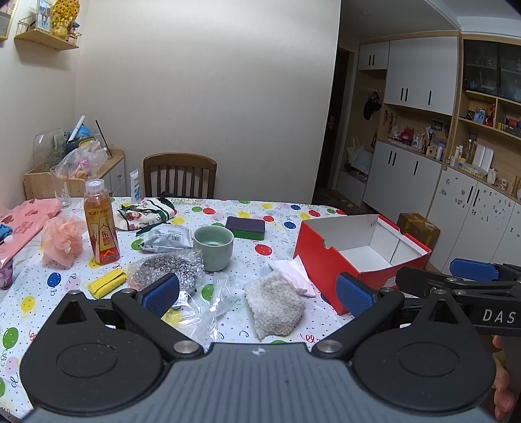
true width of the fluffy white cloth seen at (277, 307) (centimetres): 8.1
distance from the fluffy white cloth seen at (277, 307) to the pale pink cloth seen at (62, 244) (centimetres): 45.1
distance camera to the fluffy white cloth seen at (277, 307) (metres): 0.384
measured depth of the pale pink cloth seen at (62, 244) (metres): 0.385
